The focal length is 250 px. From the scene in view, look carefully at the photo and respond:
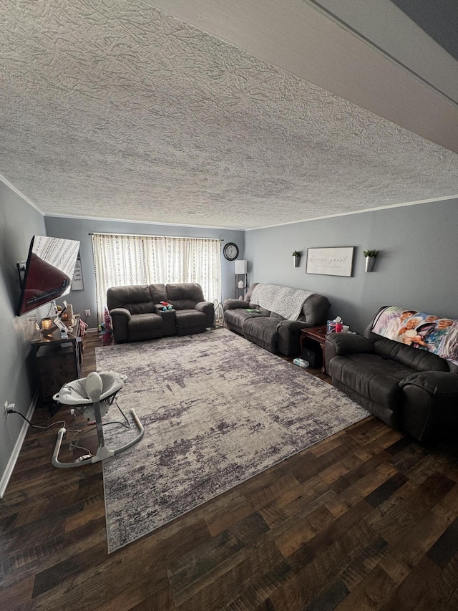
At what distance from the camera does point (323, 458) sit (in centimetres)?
200

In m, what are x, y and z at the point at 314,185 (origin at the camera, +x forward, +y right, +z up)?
(2.50, 0.86, 1.20)

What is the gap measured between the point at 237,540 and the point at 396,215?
381 cm

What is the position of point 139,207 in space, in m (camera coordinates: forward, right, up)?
(3.67, -1.33, 1.45)

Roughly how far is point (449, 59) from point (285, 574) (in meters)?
2.19

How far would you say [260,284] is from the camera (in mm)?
5766

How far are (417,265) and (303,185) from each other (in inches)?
72.4

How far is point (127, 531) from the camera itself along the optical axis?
4.82 feet

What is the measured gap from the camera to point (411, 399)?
7.13 feet

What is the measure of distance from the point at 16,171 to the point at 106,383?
1994 mm

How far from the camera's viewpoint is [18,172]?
2.19 metres

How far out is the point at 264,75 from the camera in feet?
3.19

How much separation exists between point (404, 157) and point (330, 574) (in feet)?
8.42

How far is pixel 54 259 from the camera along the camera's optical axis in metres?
3.06

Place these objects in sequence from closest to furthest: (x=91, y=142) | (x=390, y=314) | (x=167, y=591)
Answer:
(x=167, y=591)
(x=91, y=142)
(x=390, y=314)

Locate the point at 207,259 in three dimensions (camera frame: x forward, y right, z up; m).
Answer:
(6.13, -0.54, 1.13)

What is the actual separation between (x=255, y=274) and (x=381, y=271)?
312cm

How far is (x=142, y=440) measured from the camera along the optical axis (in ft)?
7.20

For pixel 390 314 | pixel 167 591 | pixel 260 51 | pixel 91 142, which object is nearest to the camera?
pixel 260 51

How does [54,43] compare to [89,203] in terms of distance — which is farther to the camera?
[89,203]

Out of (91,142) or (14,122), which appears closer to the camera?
(14,122)

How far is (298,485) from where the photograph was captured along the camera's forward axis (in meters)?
1.77

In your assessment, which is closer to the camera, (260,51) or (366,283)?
(260,51)
